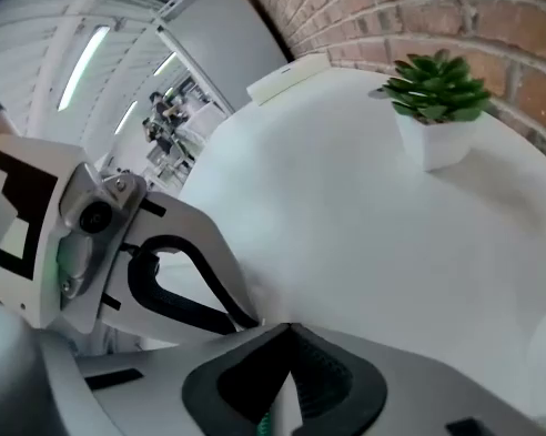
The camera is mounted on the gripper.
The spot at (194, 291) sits 18.3cm from the camera.
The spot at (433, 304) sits 5.9cm from the camera.
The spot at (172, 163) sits 292.0cm from the camera.
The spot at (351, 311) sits 8.4cm from the camera.
